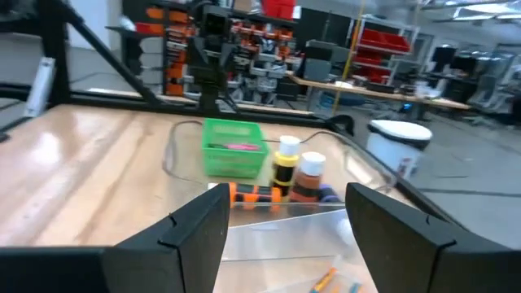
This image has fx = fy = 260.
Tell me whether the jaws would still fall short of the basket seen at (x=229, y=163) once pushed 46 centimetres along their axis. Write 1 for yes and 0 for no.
0
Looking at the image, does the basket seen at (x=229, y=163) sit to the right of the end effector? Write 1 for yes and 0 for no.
0
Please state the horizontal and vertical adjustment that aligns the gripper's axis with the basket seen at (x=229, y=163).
left by 6.5 centimetres, down by 12.2 centimetres
